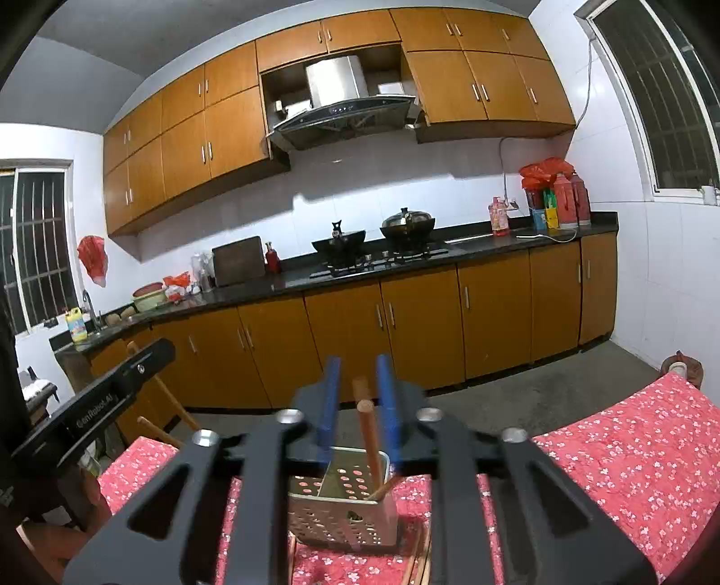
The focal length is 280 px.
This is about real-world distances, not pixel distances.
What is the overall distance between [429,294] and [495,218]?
803 mm

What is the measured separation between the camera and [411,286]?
1.270m

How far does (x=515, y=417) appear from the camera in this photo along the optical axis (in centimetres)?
105.1

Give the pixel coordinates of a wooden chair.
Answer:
(174, 404)

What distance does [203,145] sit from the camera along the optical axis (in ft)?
4.409

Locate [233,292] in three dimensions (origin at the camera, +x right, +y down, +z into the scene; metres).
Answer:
(-0.752, -0.001, 1.538)

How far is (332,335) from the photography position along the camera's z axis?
1.348 meters

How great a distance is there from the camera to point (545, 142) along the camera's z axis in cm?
151.9

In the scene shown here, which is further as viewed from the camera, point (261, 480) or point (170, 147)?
point (170, 147)

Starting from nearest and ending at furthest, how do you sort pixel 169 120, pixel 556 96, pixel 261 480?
1. pixel 261 480
2. pixel 556 96
3. pixel 169 120

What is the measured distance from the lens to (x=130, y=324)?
4.242 ft

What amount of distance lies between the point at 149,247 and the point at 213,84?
57.63 inches

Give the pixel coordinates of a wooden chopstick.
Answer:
[369, 441]

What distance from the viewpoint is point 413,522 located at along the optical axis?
24.5cm

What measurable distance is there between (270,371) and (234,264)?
2.740ft

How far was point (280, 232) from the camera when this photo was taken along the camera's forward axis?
1802mm

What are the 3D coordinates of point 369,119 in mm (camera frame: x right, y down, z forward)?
(55, -987, 1368)

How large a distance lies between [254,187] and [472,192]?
1490 millimetres

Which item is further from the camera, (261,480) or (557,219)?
(557,219)
